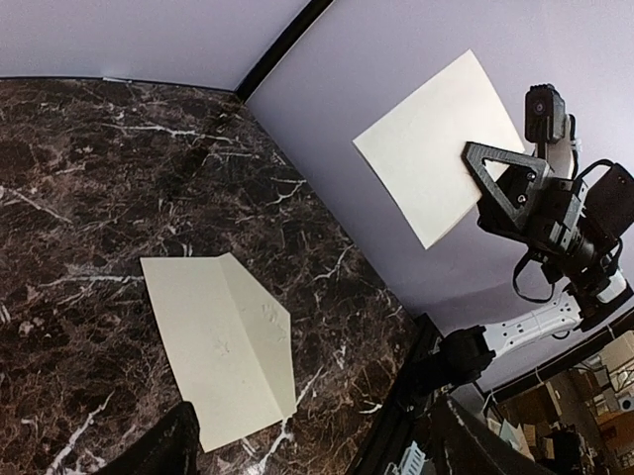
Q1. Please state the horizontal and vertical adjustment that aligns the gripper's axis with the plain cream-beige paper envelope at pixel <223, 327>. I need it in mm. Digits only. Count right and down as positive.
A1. [-102, 158]

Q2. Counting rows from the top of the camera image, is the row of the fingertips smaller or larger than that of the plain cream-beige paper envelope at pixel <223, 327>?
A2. larger

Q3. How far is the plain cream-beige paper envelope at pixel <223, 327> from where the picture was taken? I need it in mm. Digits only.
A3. 376

